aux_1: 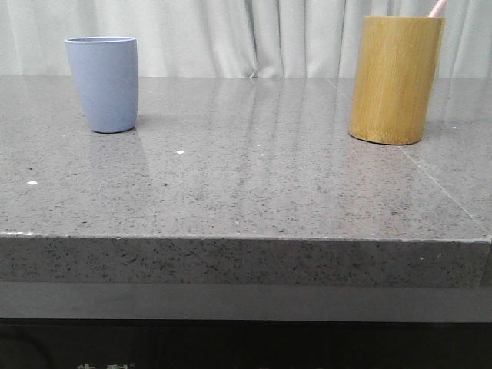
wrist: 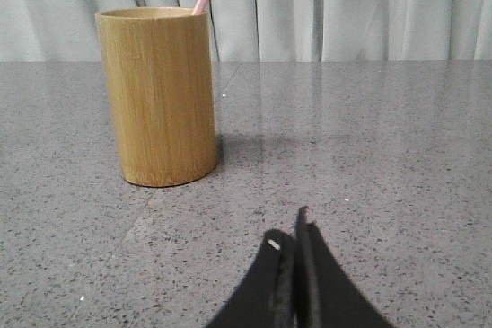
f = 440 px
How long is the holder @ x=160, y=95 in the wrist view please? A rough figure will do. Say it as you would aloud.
Fifteen centimetres.
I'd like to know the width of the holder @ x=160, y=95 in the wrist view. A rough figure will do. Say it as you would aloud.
Eight centimetres.
